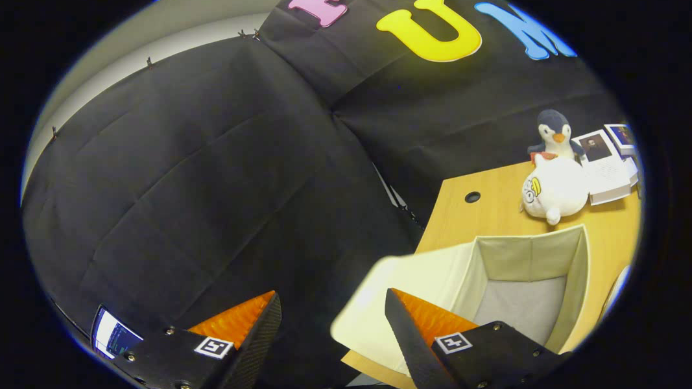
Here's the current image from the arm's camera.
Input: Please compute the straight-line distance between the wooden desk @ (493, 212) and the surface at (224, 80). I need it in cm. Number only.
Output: 102.0
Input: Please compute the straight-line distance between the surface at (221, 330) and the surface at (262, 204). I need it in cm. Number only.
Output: 58.7
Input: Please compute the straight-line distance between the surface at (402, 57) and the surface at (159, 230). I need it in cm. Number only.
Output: 99.2
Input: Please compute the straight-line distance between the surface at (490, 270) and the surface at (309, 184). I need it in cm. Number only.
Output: 63.8
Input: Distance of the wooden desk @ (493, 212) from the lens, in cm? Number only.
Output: 51.4
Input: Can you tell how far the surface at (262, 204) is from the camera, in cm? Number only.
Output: 62.1
